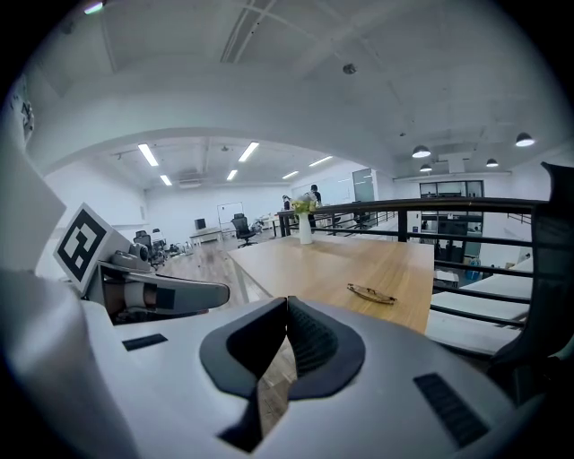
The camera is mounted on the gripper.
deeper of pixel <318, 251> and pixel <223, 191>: Pixel <223, 191>.
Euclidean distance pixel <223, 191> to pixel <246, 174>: 122 cm.
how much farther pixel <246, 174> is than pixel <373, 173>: 145 cm.
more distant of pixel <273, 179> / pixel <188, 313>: Pixel <273, 179>.
